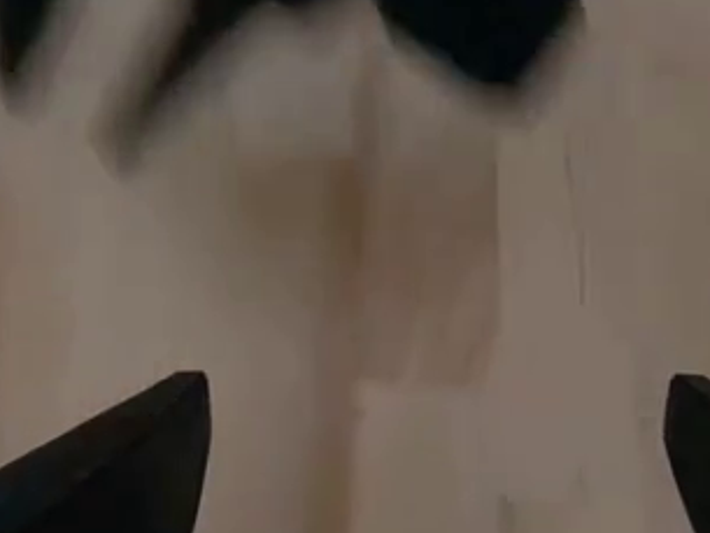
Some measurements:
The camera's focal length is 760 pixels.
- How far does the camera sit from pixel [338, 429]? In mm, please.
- 257 mm, roughly.
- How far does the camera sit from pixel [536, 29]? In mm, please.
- 159 mm, roughly.
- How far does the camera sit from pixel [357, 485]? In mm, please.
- 252 mm, roughly.
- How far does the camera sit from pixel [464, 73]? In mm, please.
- 160 mm, roughly.
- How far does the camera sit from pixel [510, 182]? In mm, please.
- 284 mm, roughly.
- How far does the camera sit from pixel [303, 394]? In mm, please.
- 260 mm, roughly.
